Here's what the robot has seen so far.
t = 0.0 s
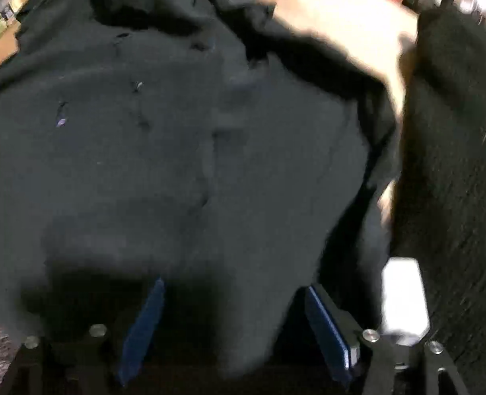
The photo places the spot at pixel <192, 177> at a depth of 5.0 inches.
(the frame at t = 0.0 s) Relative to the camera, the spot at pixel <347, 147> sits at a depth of 5.3 inches.
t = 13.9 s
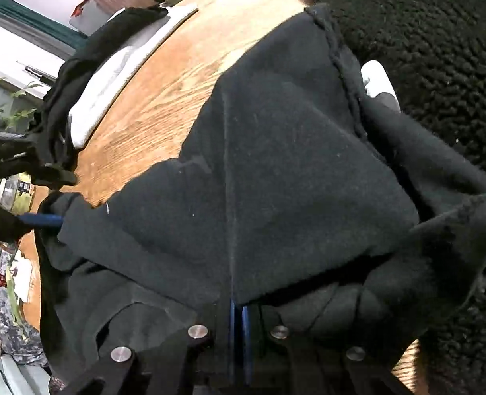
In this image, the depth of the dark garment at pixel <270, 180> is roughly 4.8 inches.
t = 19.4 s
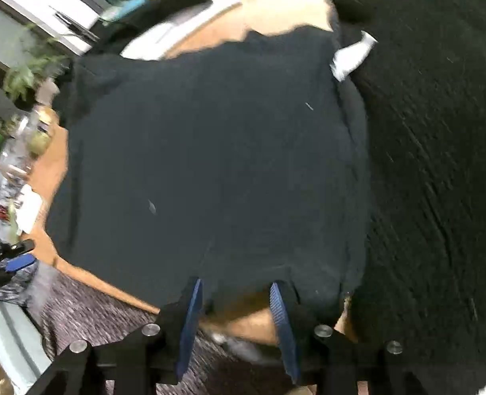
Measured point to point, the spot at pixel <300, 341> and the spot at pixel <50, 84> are 34.0 inches apart.
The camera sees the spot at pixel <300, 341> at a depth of 2.8 inches.
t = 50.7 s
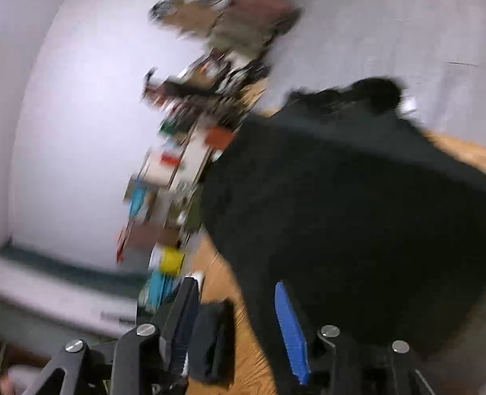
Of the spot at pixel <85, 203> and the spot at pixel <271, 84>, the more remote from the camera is the spot at pixel <85, 203>.
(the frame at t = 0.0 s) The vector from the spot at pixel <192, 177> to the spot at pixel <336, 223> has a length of 3.1 inches.
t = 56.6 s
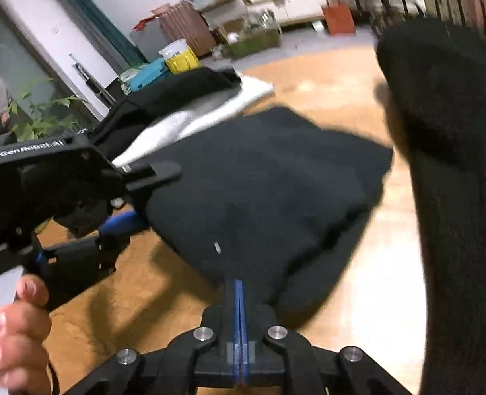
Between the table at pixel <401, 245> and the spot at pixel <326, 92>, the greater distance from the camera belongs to the spot at pixel <326, 92>.
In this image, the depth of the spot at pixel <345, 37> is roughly 58.6 inches.
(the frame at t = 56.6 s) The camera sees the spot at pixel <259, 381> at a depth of 2.5 inches.
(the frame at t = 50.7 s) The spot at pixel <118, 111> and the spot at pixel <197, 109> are 44.2 inches apart.
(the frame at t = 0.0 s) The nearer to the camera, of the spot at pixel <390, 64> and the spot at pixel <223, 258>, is the spot at pixel <223, 258>.
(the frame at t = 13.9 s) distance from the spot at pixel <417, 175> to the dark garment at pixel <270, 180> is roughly 2.9 inches
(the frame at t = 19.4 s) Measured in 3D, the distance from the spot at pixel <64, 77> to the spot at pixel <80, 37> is 96.9 inches.
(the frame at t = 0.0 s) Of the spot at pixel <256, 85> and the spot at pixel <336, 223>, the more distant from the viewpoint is the spot at pixel <256, 85>.
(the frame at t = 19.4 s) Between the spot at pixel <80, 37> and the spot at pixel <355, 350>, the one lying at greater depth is the spot at pixel <80, 37>.
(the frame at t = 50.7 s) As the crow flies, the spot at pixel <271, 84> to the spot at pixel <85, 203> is 105.1 inches.
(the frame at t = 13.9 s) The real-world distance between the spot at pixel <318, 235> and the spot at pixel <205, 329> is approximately 2.4 inches.
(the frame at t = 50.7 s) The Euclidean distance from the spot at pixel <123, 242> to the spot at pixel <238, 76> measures 95.7 inches.
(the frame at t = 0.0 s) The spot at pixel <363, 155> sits 5.3 inches from the camera.
